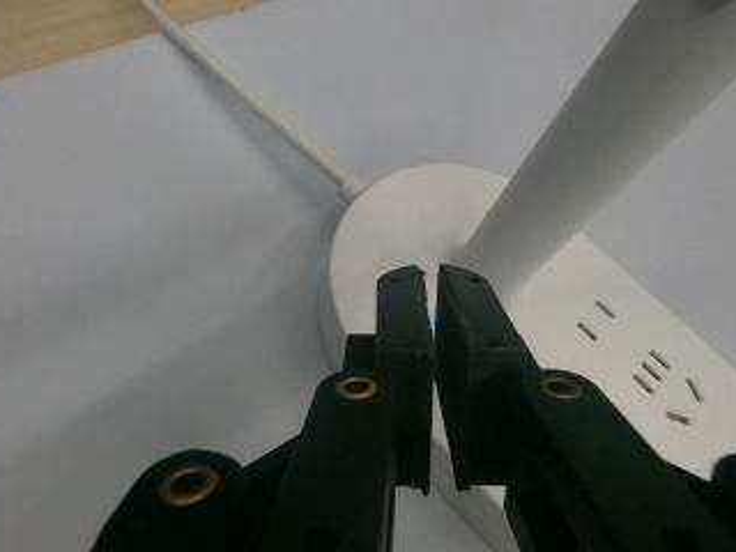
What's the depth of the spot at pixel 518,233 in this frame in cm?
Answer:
Approximately 12.8 cm.
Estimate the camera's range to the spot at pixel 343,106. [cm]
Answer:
Close to 23.2 cm.
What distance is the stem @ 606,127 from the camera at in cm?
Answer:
It's roughly 9.5 cm from the lens.
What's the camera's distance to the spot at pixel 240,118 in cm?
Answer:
Around 21.5 cm.
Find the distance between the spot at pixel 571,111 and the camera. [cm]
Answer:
10.0 cm, roughly.
